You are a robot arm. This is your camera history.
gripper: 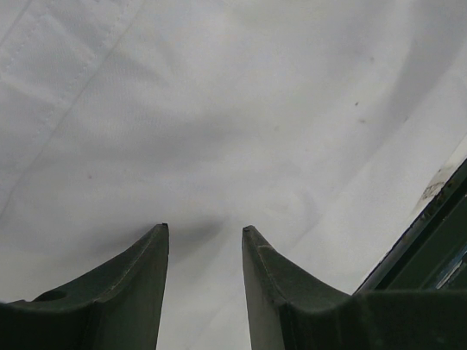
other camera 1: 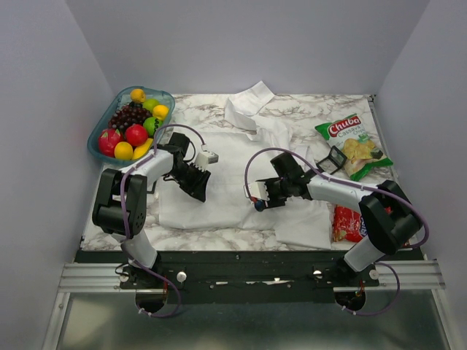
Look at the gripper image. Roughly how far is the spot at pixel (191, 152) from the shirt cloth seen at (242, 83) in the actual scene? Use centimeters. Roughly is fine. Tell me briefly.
~4cm
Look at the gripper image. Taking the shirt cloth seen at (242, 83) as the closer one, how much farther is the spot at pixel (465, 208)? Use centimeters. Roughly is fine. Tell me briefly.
Estimated 15cm.
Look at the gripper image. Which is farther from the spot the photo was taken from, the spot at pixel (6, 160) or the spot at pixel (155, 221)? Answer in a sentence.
My answer is the spot at pixel (155, 221).
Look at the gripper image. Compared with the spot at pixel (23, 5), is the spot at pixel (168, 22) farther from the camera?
yes
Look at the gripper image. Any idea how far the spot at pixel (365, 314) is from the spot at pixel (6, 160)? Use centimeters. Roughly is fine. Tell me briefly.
Somewhere around 13cm.
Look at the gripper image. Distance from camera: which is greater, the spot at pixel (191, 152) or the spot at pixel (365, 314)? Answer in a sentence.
The spot at pixel (191, 152) lies farther out.
